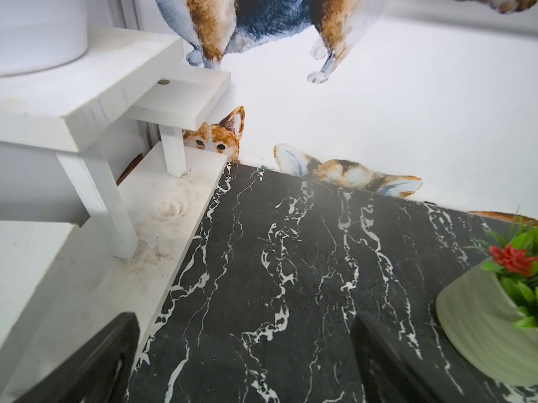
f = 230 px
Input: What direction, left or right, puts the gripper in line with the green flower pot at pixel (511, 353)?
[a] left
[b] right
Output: [b] right
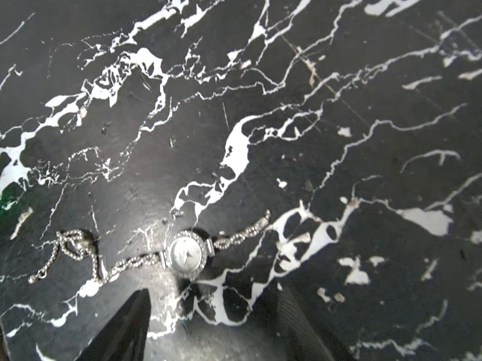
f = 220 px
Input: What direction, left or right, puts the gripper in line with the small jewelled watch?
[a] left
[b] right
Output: [a] left
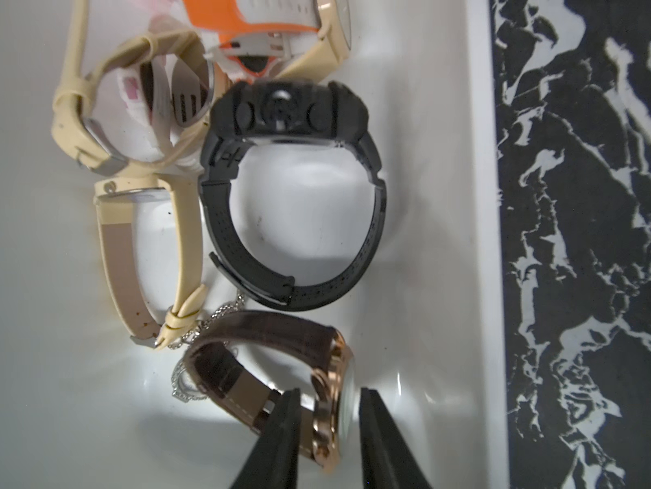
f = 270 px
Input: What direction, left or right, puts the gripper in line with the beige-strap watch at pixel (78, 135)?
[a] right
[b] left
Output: [b] left
